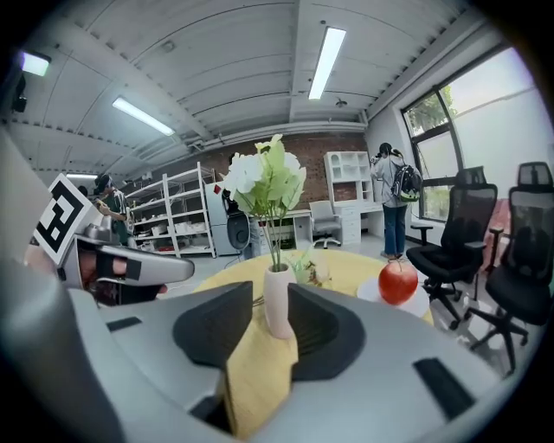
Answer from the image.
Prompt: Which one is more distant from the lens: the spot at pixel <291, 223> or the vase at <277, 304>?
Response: spot at pixel <291, 223>

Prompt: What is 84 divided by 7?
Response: 12

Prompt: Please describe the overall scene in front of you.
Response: You are in a bright indoor workspace with a brick back wall, shelves, desks, black office chairs and large windows. Close to your gripper is a slim pale vase of white flowers and green leaves, near a round yellow table with a red fruit on a plate. Other people are in the room, including one standing near the windows with a backpack.

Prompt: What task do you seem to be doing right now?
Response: Grasping a vase of flowers

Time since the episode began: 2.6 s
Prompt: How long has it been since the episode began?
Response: 2.6 s

